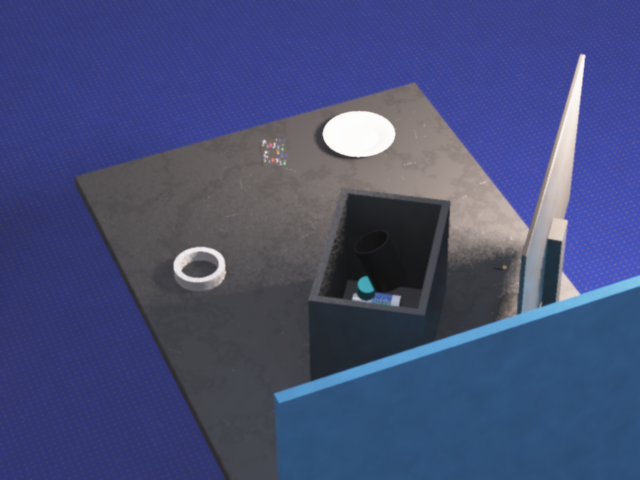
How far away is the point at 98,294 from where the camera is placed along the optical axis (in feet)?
14.52

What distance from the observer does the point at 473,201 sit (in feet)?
11.71

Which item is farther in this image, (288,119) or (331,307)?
(288,119)

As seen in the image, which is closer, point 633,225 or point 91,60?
point 633,225

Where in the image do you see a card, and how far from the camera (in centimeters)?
(274, 152), 369.1 centimeters

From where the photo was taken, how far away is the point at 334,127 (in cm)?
373.3

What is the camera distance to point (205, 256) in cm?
344.5

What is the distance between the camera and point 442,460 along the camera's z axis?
2.77m

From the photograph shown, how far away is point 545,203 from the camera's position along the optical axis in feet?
9.62

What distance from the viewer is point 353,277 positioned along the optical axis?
339.4 cm

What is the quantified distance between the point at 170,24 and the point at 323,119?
5.282 feet

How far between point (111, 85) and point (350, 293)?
187.8cm

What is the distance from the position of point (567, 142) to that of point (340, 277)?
490 mm

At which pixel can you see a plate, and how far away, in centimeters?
(358,133), 372.8 centimeters

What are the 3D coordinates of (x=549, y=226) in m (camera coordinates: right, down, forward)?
(0.394, -0.023, 3.080)

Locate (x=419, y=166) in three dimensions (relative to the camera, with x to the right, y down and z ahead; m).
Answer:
(0.203, -0.150, 3.653)

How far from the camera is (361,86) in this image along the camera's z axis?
5.04 m

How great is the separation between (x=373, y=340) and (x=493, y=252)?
0.47 metres

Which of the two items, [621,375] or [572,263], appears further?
[572,263]
